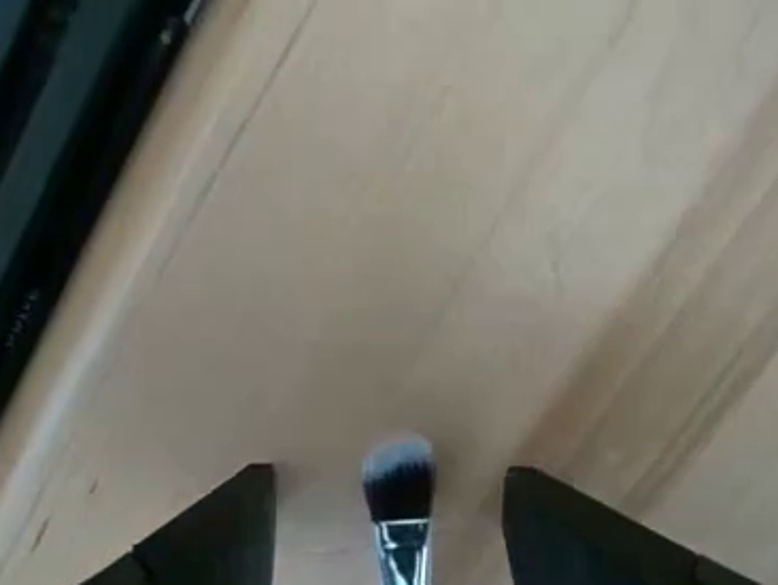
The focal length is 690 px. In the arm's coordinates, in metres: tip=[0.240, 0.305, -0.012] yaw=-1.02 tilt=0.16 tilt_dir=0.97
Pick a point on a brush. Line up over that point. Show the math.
Brush: at (398, 564)
Where the gripper would land: (399, 495)
Error right in the picture ≈ -0.001 m
Error up in the picture ≈ -0.013 m
Picture right, in the arm's axes = (cos(yaw), sin(yaw)) = (cos(-1.02), sin(-1.02)) = (0.523, -0.852)
Picture up, in the arm's axes = (-sin(yaw), cos(yaw)) = (0.852, 0.523)
Move = error right × picture right + error up × picture up = -0.001 × (0.523, -0.852) + (-0.013) × (0.852, 0.523) = (-0.012, -0.006) m
Target = tip + move = (0.240, 0.305) + (-0.012, -0.006) = (0.228, 0.299) m
Distance to move = √((-0.012)² + (-0.006)²) = 0.013 m
Lined up to begin with (within 0.02 m)? 0.013 < 0.02, so yes
